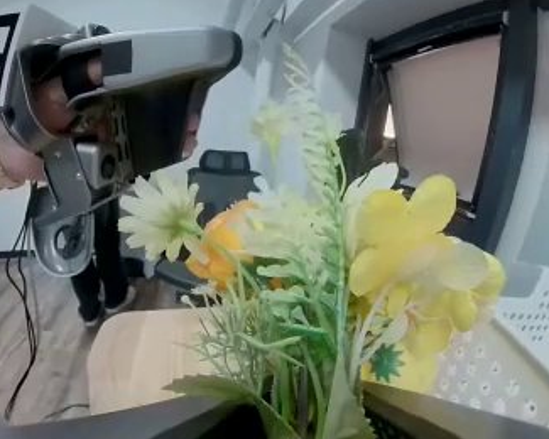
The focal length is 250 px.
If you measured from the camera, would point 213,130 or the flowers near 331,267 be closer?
flowers near 331,267
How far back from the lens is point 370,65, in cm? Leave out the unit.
136.5
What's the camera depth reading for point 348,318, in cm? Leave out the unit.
8.9
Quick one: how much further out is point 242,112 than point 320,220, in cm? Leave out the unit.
218.2
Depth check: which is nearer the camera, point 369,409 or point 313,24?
point 369,409
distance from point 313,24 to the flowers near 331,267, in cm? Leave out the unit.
197.9
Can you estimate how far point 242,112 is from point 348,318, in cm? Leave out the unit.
243.7
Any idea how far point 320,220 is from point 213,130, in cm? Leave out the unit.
236.4
